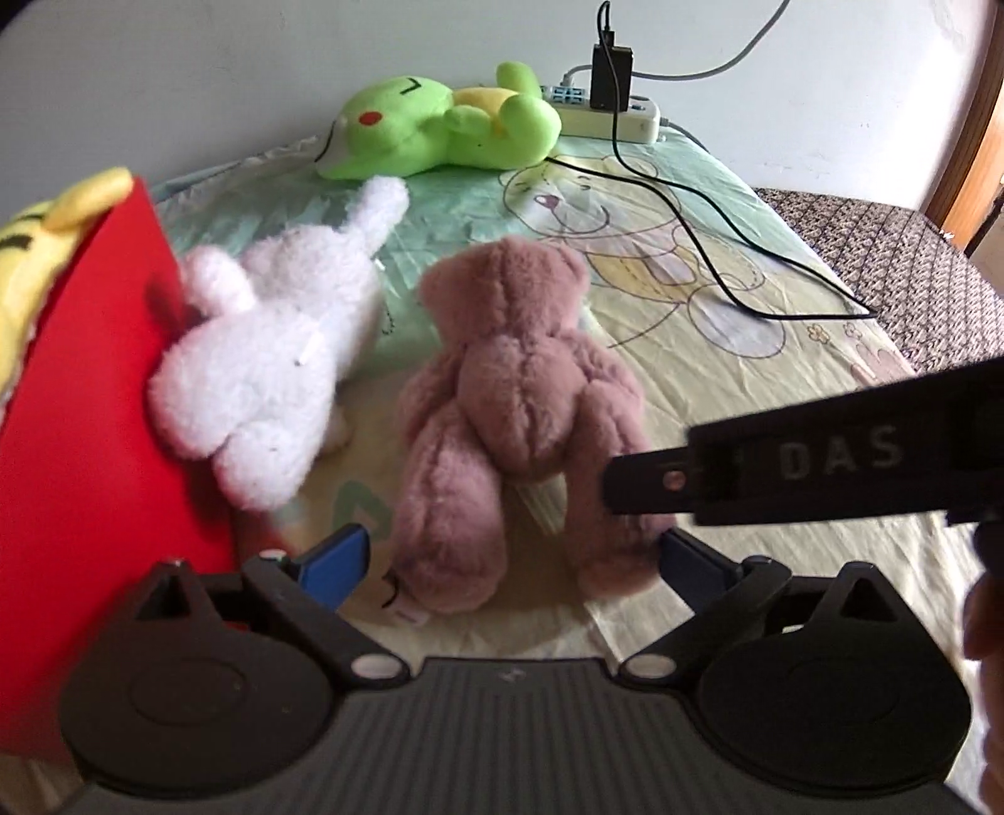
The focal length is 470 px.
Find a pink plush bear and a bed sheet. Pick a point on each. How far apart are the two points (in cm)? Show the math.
Pink plush bear: pixel (502, 375), depth: about 16.8 cm
Bed sheet: pixel (837, 545), depth: about 17.3 cm
Difference across the image: about 17.0 cm
Depth difference = 17.3 - 16.8 = 0.5 cm
Total distance = sqrt(difference across the image^2 + depth difference^2) = sqrt(17.0^2 + 0.5^2) = 17.0 cm
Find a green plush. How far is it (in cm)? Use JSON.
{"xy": [438, 126], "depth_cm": 29.5}
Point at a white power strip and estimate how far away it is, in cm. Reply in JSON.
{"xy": [640, 125], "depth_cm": 38.0}
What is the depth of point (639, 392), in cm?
18.6
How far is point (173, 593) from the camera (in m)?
0.073
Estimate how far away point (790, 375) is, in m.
0.231
